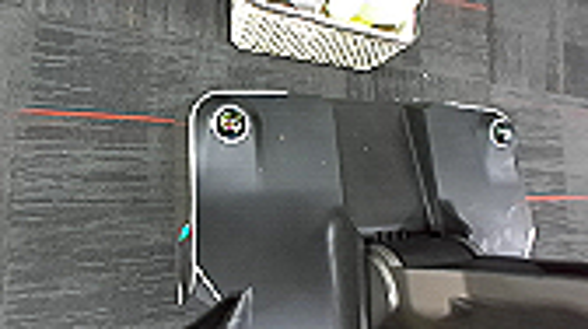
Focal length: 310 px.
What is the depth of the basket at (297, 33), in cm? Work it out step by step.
Physical size ≈ 39.6 cm
Endpoints: (233, 28), (411, 44)
Apparent size = √((411 - 233)² + (44 - 28)²) = 179 px
Distance = focal length · physical size / apparent size = 310 · 39.6 / 179 = 68.6 cm
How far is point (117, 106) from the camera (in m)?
0.648
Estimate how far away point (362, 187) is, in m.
0.543
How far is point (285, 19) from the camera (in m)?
0.625
